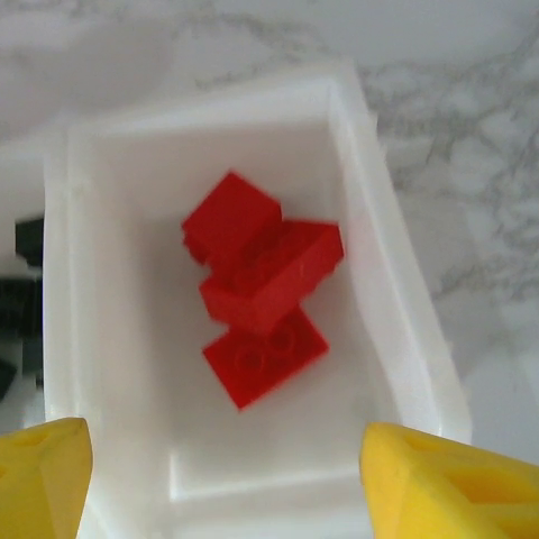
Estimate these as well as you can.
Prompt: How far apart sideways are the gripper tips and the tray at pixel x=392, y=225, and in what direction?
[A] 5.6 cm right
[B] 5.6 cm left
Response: A

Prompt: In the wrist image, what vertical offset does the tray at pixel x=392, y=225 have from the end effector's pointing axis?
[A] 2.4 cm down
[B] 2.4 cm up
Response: B

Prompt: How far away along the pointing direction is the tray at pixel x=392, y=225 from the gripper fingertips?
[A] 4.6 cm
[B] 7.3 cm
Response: B

